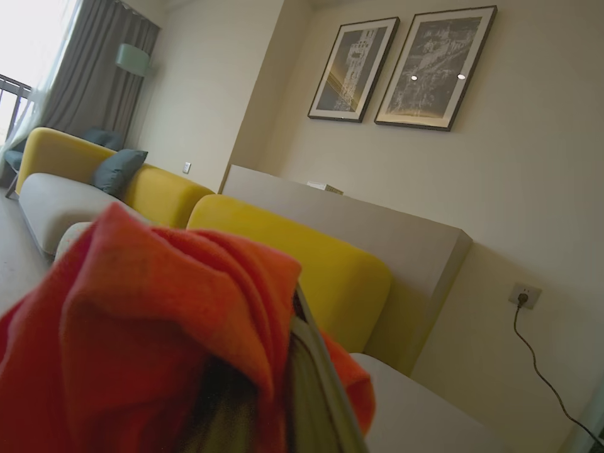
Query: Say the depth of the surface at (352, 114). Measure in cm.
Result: around 174.8 centimeters
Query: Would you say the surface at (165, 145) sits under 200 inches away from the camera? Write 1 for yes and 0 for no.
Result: 1
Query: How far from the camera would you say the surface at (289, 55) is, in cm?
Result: around 202.2 centimeters
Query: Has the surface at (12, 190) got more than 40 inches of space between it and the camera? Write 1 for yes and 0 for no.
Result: 1
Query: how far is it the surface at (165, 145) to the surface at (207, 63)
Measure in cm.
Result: around 71.8 centimeters
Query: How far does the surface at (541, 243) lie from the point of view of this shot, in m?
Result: around 1.178 meters
